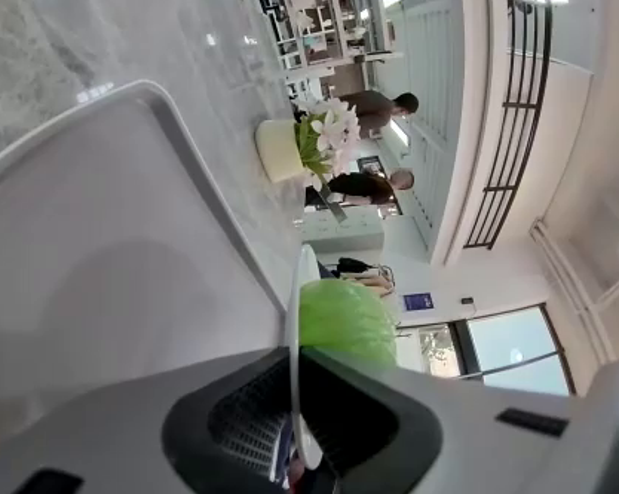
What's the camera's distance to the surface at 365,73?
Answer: 460.0 centimetres
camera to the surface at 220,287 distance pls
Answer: 19.4 centimetres
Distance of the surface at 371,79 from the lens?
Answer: 474.9 centimetres
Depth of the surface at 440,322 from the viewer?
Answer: 310.7 centimetres
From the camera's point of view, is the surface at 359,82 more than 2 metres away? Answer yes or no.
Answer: Yes
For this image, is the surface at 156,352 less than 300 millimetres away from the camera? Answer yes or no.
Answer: Yes
